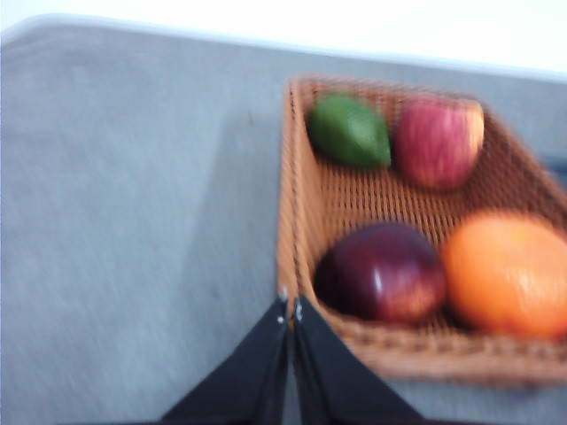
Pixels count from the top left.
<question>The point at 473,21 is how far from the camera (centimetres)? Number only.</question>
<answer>65.6</answer>
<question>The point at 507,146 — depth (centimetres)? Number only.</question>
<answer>33.8</answer>
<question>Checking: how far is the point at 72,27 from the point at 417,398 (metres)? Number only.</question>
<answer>0.707</answer>
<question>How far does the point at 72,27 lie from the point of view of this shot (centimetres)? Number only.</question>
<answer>63.4</answer>
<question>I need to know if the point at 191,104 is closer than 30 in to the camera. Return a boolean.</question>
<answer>true</answer>
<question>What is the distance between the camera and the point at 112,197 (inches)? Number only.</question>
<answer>12.6</answer>
